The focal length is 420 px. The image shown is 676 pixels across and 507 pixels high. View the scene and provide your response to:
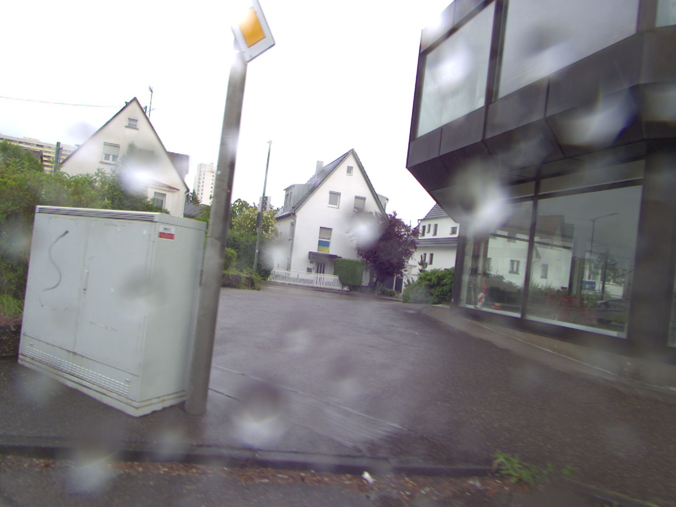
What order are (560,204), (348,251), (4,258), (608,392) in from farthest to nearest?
1. (348,251)
2. (560,204)
3. (608,392)
4. (4,258)

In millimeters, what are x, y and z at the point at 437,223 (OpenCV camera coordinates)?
(10140, -2912, 43436)

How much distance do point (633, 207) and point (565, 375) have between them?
8.02 meters

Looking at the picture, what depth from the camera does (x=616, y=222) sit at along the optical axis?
12.5 metres

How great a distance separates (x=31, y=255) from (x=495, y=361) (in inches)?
248

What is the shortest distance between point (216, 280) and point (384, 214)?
3326 cm

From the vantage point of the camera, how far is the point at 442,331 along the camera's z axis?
859 cm

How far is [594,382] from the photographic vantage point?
6.07 m

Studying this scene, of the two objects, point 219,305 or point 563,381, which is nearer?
point 219,305

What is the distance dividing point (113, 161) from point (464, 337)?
93.8 feet

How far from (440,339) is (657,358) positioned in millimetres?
3114

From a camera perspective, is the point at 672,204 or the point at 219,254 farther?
the point at 672,204

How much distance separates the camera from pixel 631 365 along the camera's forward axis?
6397mm

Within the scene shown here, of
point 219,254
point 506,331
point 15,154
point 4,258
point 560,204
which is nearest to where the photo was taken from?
point 219,254

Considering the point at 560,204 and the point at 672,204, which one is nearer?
the point at 672,204

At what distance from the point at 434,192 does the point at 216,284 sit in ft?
27.1

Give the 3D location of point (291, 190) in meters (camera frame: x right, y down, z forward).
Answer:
(-4.17, -5.34, 36.83)

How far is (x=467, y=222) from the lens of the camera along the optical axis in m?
10.3

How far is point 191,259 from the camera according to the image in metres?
3.40

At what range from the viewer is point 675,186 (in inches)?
247

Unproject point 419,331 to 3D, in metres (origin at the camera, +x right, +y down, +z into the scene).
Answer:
(1.59, 1.48, 8.27)

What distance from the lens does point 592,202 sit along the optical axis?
11802 millimetres

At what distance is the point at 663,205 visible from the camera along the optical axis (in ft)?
20.8
